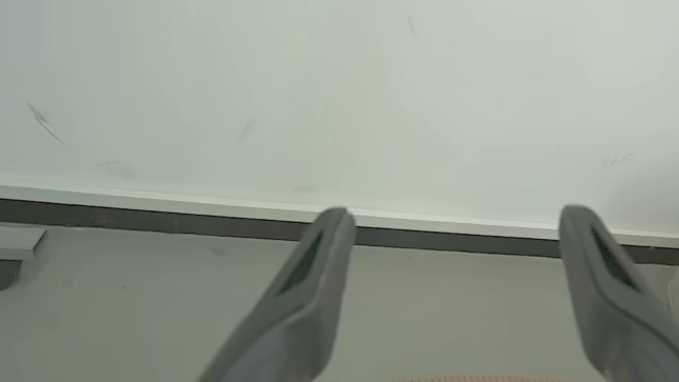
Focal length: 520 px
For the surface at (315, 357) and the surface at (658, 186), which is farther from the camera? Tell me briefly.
The surface at (658, 186), by depth.
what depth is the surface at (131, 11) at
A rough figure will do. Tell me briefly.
About 68 centimetres.
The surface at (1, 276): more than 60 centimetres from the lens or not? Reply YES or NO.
YES
